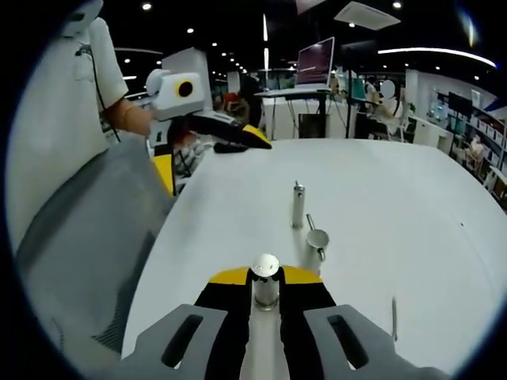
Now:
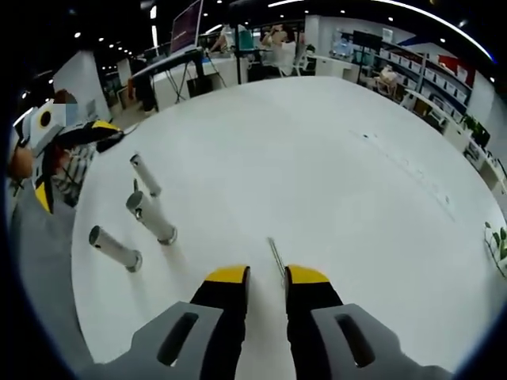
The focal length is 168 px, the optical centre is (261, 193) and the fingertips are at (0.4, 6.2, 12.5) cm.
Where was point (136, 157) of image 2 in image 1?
[299, 189]
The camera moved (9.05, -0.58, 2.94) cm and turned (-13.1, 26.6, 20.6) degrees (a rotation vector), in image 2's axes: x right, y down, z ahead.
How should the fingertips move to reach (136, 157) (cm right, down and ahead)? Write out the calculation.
Match in image 1: (299, 189)
Lens distortion: too large to triangulate
Depth by eye ≈ 15.0 cm
Right of the camera ≈ -14.3 cm
Down from the camera ≈ -4.0 cm
From the fingertips = (right, down, depth) - fingertips = (-14.3, -4.0, 15.0) - (0.4, 6.2, 12.5) = (-14.7, -10.2, 2.5) cm
Would closing now pinch that exact spot? no
